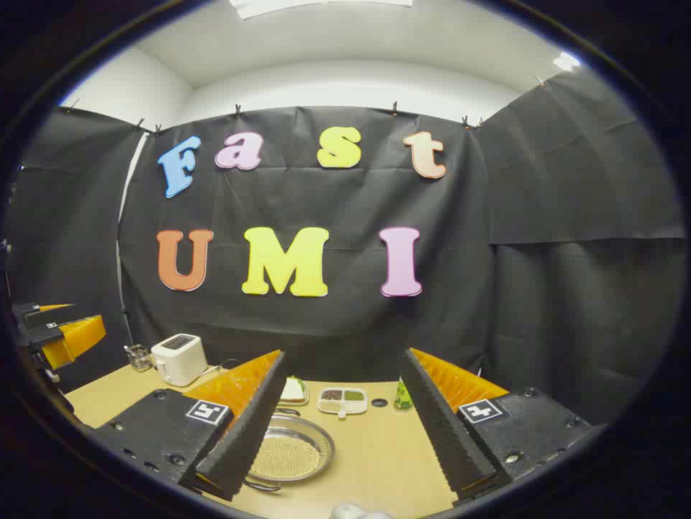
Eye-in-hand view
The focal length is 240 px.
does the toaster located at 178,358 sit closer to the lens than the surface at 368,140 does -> yes
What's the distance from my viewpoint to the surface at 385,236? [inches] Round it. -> Somewhere near 37 in.
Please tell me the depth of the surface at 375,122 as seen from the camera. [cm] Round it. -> Estimated at 99 cm.
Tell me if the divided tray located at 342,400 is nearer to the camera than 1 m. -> yes
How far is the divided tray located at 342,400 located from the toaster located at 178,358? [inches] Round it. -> ~23 in
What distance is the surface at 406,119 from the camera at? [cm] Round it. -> I'd estimate 99 cm.
